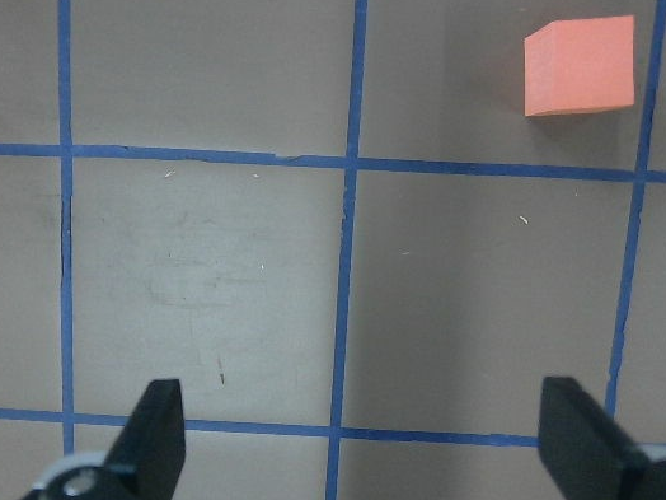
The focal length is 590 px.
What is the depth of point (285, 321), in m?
0.52
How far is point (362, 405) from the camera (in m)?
0.53
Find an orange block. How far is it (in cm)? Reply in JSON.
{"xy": [577, 59], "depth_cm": 42.3}
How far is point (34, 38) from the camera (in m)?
0.49
